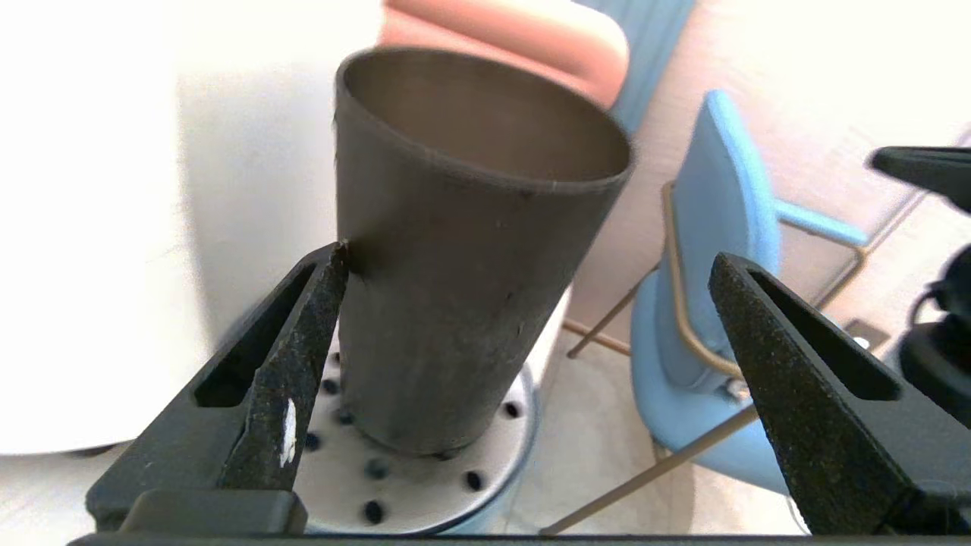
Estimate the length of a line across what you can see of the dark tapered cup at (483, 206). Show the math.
Actual span ≈ 13.6 cm
Opposite edges: (483, 58), (483, 431)
Apparent span = 431 - 58 = 373 px
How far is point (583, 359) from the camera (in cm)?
146.0
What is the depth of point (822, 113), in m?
1.036
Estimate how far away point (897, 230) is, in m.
1.133
